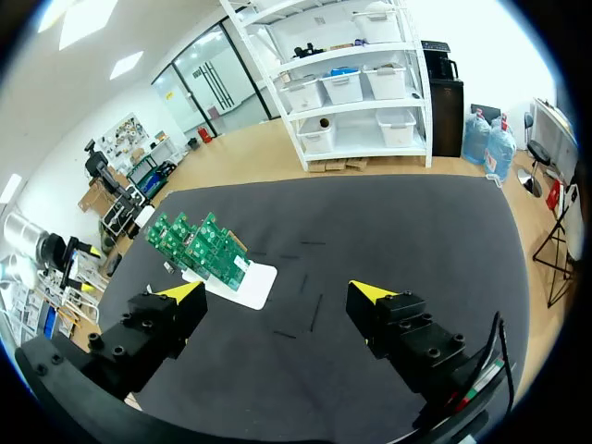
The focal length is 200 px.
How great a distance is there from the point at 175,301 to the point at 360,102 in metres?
1.426

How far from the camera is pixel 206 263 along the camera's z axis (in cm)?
24.0

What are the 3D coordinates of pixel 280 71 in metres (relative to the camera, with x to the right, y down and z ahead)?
(-0.018, -1.041, 1.134)

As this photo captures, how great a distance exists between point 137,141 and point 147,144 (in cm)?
29.7

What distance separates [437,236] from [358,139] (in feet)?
5.015

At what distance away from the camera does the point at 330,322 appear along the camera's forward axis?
0.230 metres

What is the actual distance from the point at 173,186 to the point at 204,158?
79.3 cm

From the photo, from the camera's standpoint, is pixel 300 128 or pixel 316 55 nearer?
pixel 316 55

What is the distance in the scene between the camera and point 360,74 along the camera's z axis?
3.520 feet

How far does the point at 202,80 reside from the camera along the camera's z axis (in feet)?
10.267

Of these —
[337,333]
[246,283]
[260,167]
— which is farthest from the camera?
[260,167]

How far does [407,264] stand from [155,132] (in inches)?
213.88

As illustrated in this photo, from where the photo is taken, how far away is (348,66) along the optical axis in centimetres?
123.1

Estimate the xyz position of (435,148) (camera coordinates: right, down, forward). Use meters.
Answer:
(1.260, -0.556, 1.186)

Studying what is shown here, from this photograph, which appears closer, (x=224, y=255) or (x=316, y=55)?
(x=224, y=255)

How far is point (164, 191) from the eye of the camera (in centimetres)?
321.9

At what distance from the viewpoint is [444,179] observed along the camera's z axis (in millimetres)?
294

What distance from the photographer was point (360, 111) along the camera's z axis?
159.0 cm

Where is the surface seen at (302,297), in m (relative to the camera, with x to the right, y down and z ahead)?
(0.029, 0.122, 0.272)

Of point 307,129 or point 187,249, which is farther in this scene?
point 307,129

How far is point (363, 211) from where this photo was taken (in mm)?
335

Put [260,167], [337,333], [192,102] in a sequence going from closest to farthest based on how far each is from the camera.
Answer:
[337,333]
[260,167]
[192,102]

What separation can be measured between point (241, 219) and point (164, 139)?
499.4 cm
